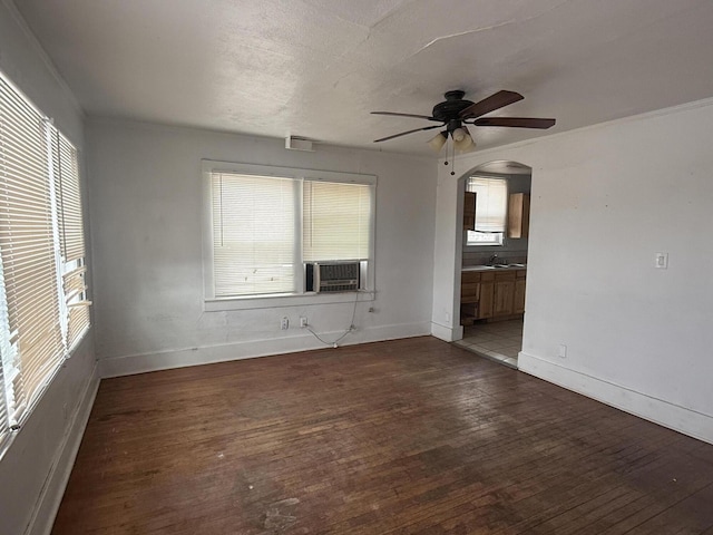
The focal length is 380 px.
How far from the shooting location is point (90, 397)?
10.4ft

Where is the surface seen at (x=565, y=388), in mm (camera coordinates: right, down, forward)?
(2026, 1173, 3701)

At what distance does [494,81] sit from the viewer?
97.0 inches

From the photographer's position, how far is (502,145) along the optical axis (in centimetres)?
431

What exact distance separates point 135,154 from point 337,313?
9.17 feet

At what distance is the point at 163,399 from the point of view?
3316mm

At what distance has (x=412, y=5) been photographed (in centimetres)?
164

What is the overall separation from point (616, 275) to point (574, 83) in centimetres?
174

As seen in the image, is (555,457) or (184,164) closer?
(555,457)

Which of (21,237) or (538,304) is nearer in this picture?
(21,237)

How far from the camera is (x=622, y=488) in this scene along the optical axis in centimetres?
226

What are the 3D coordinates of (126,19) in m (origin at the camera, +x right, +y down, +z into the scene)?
(-1.09, -1.17, 1.80)

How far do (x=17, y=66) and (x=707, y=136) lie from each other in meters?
4.22

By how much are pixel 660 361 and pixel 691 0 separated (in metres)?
2.59

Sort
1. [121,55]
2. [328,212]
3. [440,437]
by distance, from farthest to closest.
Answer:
[328,212] → [440,437] → [121,55]

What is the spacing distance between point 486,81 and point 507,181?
471 centimetres

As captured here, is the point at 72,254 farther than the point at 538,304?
No

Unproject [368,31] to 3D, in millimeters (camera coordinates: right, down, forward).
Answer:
(58, -1160, 1878)

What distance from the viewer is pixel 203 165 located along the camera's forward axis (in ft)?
13.1

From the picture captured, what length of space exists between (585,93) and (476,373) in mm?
2741

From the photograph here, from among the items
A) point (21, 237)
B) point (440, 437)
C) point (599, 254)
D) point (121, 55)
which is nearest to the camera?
point (21, 237)

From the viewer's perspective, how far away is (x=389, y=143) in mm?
4383

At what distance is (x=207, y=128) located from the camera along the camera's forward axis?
3871 millimetres
